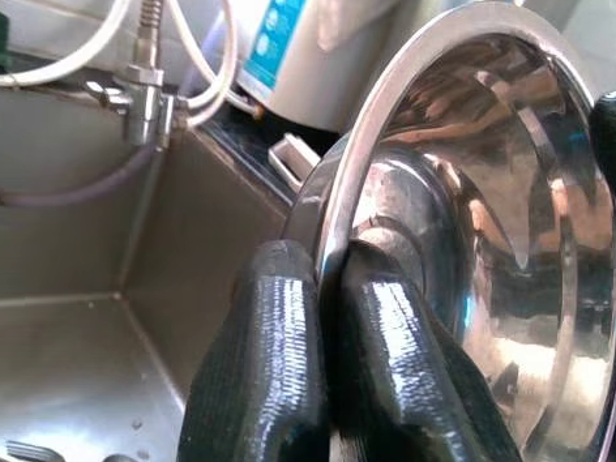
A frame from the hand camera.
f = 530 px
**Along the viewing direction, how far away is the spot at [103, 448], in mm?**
397mm

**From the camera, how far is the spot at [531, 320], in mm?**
190mm

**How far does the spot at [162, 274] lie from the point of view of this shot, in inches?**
19.2in

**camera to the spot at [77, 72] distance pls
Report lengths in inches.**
17.0in

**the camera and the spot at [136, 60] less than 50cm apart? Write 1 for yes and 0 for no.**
1

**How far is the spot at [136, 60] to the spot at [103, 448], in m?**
0.292m

